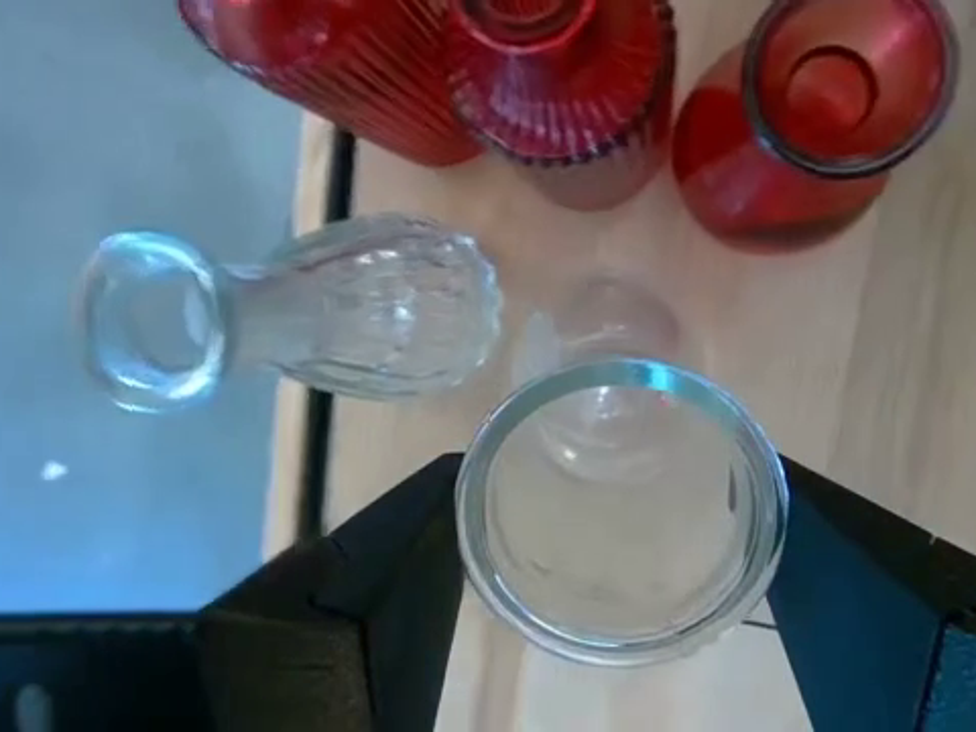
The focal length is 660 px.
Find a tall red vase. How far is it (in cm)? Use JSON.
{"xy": [820, 102], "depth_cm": 14.0}
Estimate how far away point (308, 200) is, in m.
0.30
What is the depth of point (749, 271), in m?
0.24
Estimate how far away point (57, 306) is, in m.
1.33
